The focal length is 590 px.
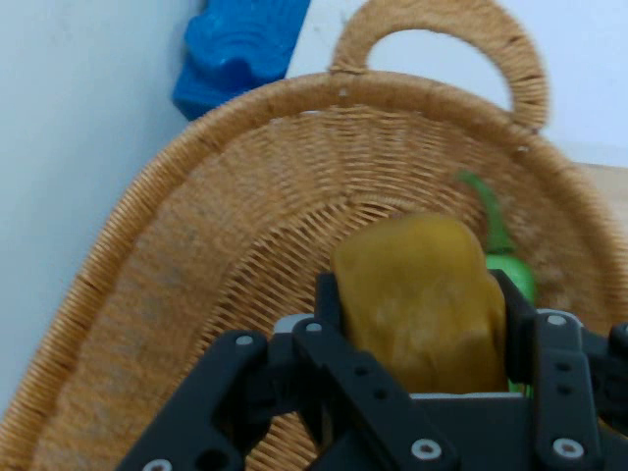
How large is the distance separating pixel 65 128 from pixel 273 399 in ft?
1.48

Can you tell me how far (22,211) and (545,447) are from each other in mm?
463

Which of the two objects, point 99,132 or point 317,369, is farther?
point 99,132

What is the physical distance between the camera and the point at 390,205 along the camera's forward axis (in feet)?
1.08

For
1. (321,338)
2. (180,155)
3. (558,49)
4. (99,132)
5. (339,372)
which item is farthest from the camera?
(99,132)

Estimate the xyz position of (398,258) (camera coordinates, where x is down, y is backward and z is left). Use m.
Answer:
(0.007, -0.168, -0.024)

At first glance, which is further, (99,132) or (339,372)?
(99,132)

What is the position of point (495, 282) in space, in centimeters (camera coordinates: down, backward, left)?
(1.3, -16.9, -5.1)

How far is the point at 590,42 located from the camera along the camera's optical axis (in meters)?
0.38

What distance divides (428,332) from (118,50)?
0.54 metres

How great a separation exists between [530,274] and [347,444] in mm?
228

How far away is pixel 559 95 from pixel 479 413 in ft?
1.02

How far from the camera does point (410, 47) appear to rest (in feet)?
1.33

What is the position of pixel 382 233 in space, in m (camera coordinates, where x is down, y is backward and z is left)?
(0.000, -0.178, -0.020)

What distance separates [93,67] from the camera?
1.827 feet

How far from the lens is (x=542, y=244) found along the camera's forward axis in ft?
0.97

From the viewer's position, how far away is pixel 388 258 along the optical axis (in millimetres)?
169

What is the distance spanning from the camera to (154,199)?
32.1cm

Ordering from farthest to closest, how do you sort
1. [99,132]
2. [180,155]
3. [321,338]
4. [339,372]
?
1. [99,132]
2. [180,155]
3. [321,338]
4. [339,372]

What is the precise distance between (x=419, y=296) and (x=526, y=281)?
16.4 cm

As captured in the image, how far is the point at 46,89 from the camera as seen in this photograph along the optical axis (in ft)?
1.62

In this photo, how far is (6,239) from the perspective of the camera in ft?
1.49
